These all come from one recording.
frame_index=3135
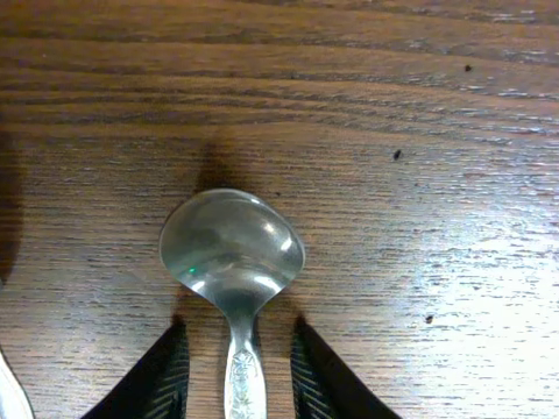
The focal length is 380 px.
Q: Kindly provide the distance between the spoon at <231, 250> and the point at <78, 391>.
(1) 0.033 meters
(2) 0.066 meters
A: 2
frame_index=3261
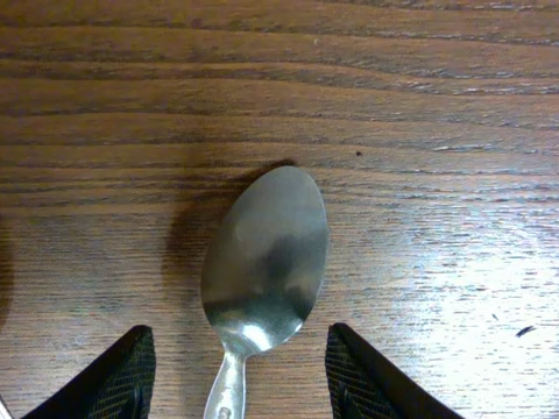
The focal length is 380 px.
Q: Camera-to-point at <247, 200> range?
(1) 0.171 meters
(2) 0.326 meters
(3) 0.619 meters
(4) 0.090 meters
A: 4
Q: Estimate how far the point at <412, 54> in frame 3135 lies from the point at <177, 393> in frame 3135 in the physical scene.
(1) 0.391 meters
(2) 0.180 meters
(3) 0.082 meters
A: 3
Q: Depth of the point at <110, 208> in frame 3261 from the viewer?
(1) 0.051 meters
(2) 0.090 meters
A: 2
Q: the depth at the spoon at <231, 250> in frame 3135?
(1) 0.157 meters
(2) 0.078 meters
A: 2
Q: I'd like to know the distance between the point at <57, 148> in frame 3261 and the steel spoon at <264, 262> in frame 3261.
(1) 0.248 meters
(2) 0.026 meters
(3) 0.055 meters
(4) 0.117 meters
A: 3
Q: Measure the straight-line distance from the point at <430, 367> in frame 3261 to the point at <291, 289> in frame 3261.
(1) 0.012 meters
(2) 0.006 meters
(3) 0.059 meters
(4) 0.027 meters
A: 3
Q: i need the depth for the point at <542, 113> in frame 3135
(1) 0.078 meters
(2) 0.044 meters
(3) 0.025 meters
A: 1
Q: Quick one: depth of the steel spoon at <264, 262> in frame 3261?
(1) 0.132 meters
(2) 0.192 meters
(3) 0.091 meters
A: 3
